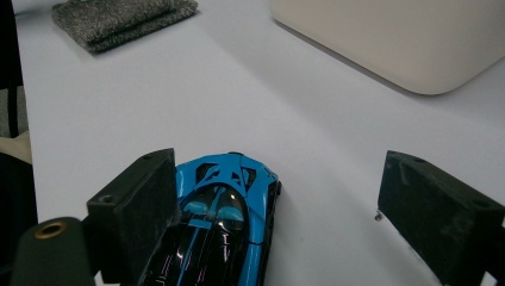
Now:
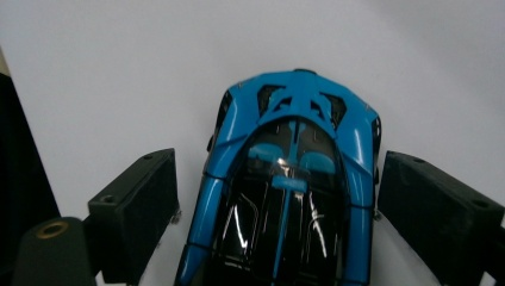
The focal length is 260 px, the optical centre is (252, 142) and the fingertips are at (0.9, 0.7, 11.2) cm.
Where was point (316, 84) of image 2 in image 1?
[239, 161]
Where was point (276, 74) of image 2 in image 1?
[214, 156]
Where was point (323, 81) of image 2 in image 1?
[245, 159]
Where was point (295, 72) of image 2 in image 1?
[228, 154]
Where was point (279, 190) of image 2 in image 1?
[191, 227]
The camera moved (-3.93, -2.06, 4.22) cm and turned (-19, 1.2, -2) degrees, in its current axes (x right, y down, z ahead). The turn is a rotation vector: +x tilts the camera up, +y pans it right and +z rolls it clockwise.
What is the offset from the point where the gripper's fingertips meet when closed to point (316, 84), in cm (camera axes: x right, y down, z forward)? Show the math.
In image 1: (239, 161)
Lens distortion: small
Corrected for the turn = (239, 161) rotated by (19, -1.2, 2) degrees = (234, 73)
Disparity in x = 234 − 316 = -82 px
Pixels from centre = 234 − 252 = -18 px
Depth = (focal length × move right − pixels from centre × move ahead) ÷ disparity = (260 × (-3.93) − (-18) × 4.22) ÷ (-82) = (-1021.8 − (-75.96)) ÷ (-82) = -945.84 ÷ (-82) = 11.5 cm
Right of the camera = (x − centre x) × depth ÷ focal length = (316 − 252) × 11.5 ÷ 260 = 2.8 cm
Down from the camera = (y − centre y) × depth ÷ focal length = (84 − 142) × 11.5 ÷ 260 = -2.6 cm
Offset = (right, down, depth) − fingertips = (2.8, -2.6, 11.5) − (0.9, 0.7, 11.2) = (1.9, -3.3, 0.3) cm
Between the fingers? no
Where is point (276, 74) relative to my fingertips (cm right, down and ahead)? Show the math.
In image 1: (214, 156)
Lens distortion: small
Corrected for the turn = (214, 156) rotated by (19, -1.2, 2) degrees = (208, 66)
Disparity in x = 208 − 276 = -68 px
Pixels from centre = 208 − 252 = -44 px
Depth = (focal length × move right − pixels from centre × move ahead) ÷ disparity = (260 × (-3.93) − (-44) × 4.22) ÷ (-68) = (-1021.8 − (-185.68)) ÷ (-68) = -836.12 ÷ (-68) = 12.3 cm
Right of the camera = (x − centre x) × depth ÷ focal length = (276 − 252) × 12.3 ÷ 260 = 1.1 cm
Down from the camera = (y − centre y) × depth ÷ focal length = (74 − 142) × 12.3 ÷ 260 = -3.2 cm
Offset = (right, down, depth) − fingertips = (1.1, -3.2, 12.3) − (0.9, 0.7, 11.2) = (0.2, -3.9, 1.1) cm
Between the fingers? no
